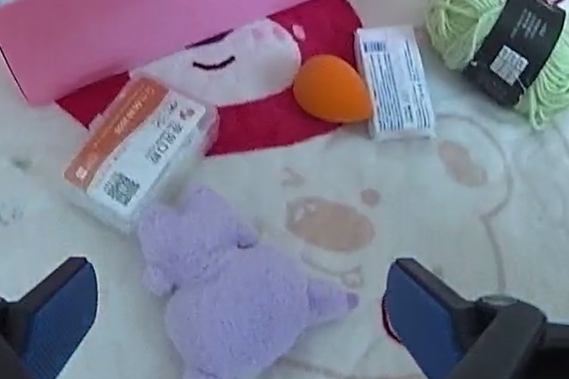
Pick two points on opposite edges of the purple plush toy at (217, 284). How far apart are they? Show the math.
Actual size: about 10.3 cm
Edge pixels: (157, 204), (274, 361)
Size in the image = sqrt((274 - 157)^2 + (361 - 204)^2) = 196 px
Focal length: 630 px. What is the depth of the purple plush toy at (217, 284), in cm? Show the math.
Depth = focal length * actual size / size in the image = 630 * 10.3 / 196 = 33.1 cm
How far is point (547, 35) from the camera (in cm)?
36.3
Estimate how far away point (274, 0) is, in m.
0.419
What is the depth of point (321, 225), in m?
0.364
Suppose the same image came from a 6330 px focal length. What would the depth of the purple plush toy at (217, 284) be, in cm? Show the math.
Depth = focal length * actual size / size in the image = 6330 * 10.3 / 196 = 332.6 cm
